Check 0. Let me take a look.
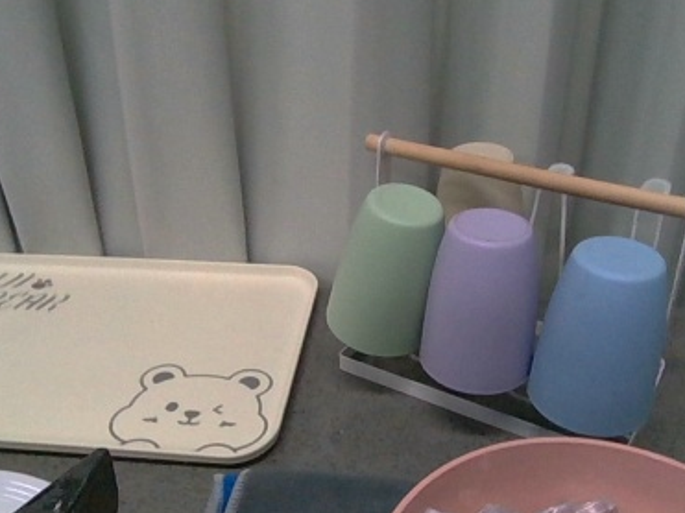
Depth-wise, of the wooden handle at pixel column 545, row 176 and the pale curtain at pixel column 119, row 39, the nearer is the wooden handle.
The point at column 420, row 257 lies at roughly 481 mm from the camera.
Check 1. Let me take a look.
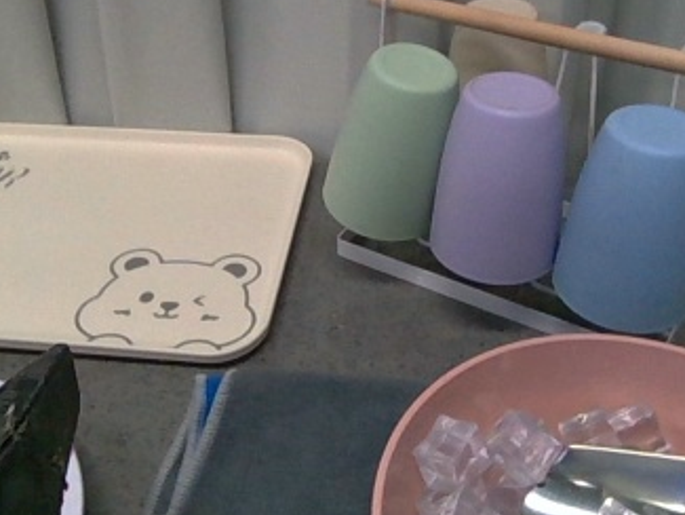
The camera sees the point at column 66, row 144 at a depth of 728 mm.
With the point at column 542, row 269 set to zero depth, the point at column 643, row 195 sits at -73 mm.
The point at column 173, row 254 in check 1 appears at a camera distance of 600 mm.
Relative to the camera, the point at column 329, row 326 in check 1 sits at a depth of 543 mm.
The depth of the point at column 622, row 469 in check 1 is 335 mm.
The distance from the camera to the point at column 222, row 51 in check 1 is 675 mm.
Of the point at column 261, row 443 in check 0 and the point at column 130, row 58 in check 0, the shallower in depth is the point at column 261, row 443 in check 0.
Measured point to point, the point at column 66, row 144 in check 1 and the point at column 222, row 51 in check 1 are 168 mm apart.
